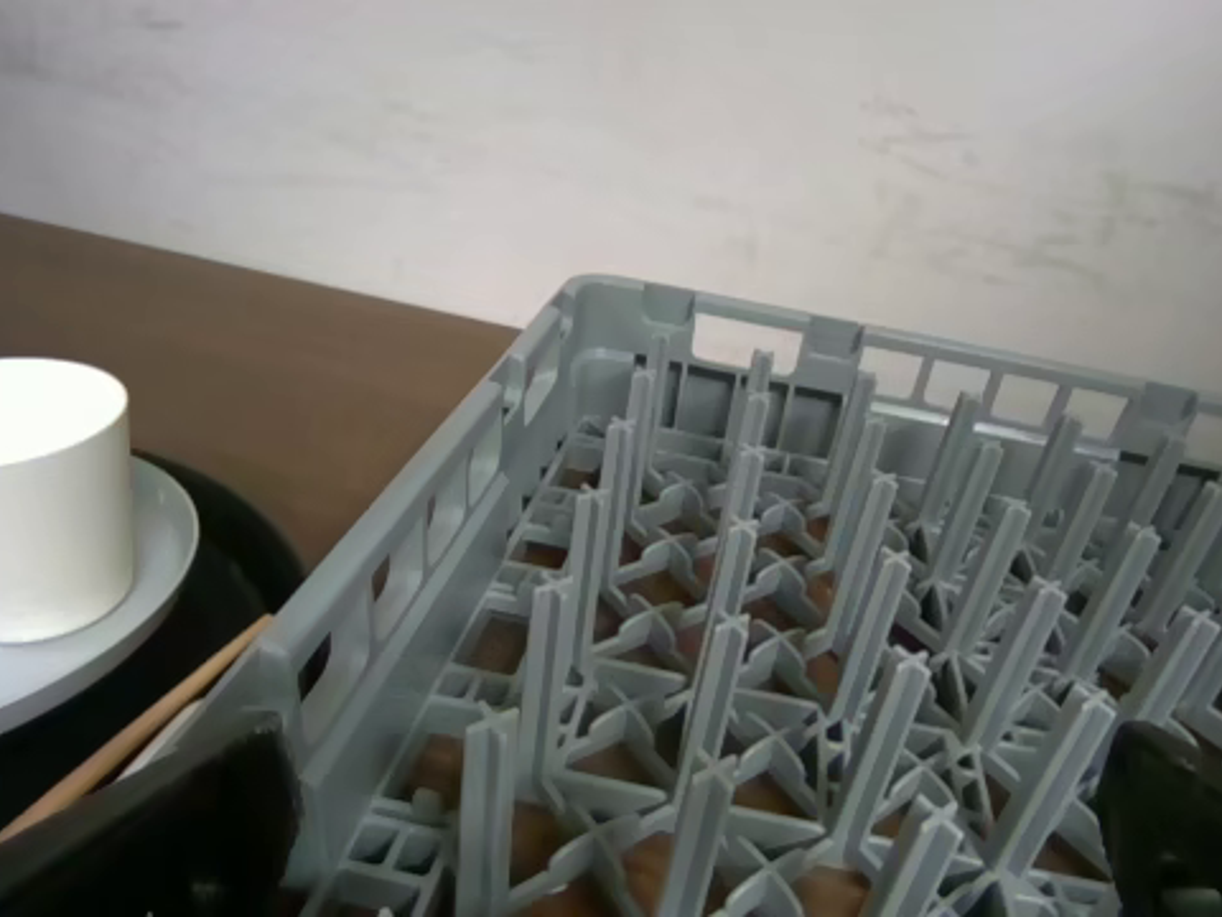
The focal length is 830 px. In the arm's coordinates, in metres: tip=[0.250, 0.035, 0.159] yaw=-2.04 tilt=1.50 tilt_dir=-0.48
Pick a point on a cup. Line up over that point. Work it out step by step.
Cup: pixel (8, 505)
Where the gripper would land: below the picture
Gap right in the picture ≈ -0.201 m
Gap up in the picture ≈ 0.148 m
Picture right, in the arm's axes = (cos(yaw), sin(yaw)) = (cos(-2.04), sin(-2.04)) = (-0.452, -0.892)
Picture up, in the arm's axes = (-sin(yaw), cos(yaw)) = (0.892, -0.452)
Move = gap right × picture right + gap up × picture up = -0.201 × (-0.452, -0.892) + 0.148 × (0.892, -0.452) = (0.223, 0.112) m
Goal = tip + move = (0.250, 0.035) + (0.223, 0.112) = (0.473, 0.147) m
Distance to move = √(0.223² + 0.112²) = 0.250 m
Lined up already (within 0.02 m)? 0.250 ≥ 0.02, so no
